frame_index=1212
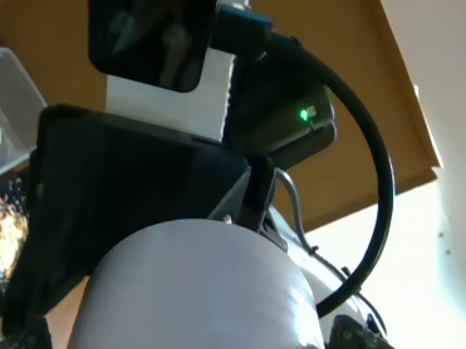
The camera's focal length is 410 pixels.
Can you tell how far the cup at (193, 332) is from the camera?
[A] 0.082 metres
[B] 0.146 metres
A
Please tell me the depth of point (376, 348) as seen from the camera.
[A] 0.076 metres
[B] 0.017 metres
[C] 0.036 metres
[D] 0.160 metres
A
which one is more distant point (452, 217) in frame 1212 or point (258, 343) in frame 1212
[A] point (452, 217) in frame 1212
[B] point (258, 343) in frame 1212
A
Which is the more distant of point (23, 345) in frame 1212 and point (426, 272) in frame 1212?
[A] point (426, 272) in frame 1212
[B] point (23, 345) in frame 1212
A
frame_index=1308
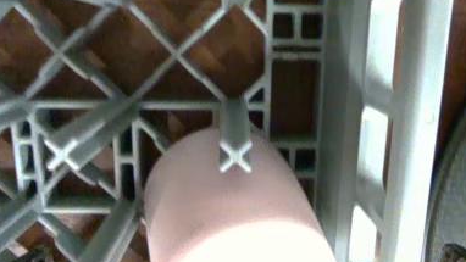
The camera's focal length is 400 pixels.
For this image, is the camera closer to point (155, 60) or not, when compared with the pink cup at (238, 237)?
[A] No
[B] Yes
A
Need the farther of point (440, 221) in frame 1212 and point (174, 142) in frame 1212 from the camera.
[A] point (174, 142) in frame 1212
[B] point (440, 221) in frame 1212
B
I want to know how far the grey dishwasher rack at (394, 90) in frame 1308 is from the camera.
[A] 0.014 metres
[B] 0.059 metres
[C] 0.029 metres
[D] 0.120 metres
D
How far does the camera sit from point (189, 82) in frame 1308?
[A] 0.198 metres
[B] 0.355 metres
A
